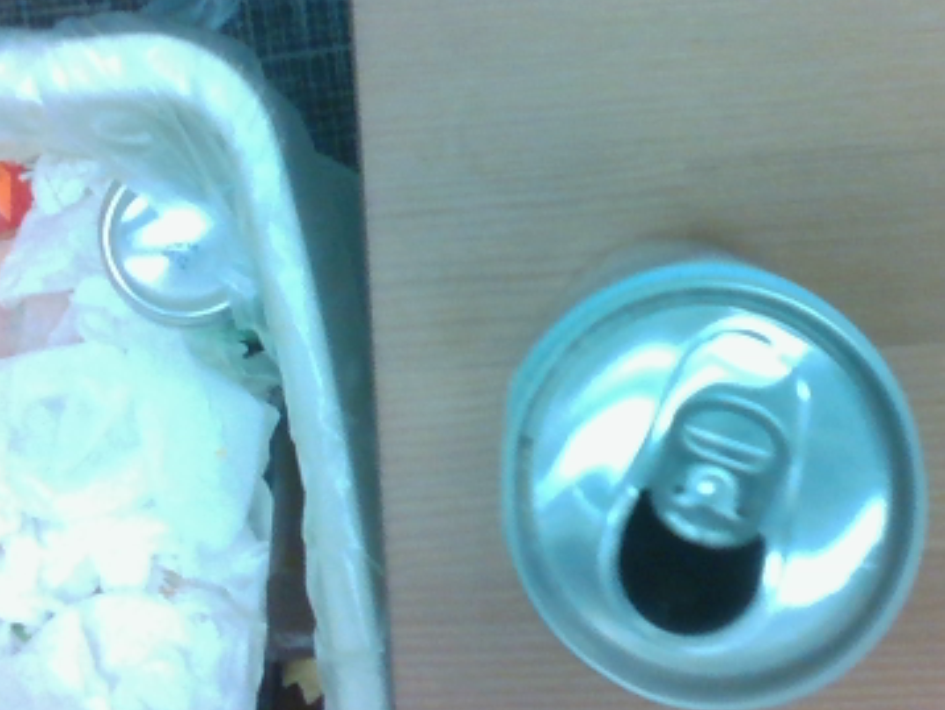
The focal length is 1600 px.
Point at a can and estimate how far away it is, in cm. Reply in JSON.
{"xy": [719, 479], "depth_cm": 19.7}
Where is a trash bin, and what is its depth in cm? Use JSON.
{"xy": [157, 96], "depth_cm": 42.7}
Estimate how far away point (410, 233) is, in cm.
34.4
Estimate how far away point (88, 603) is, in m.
0.524
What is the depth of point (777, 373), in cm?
19.9
